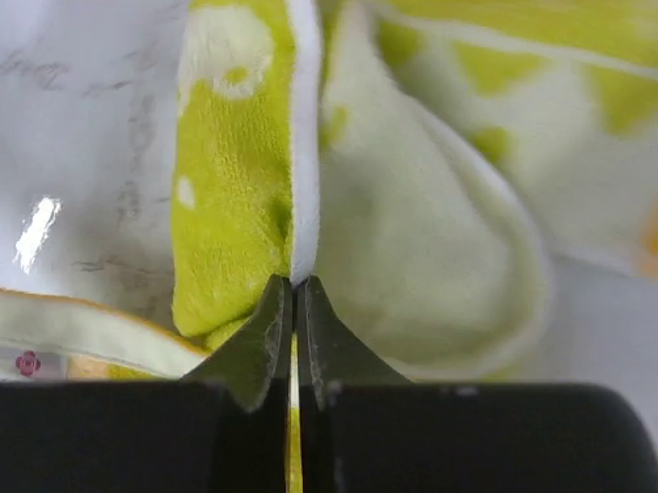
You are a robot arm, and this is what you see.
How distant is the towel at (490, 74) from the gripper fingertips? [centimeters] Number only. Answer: 8.1
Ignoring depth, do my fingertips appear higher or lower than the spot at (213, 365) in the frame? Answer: higher
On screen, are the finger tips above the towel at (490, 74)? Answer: no
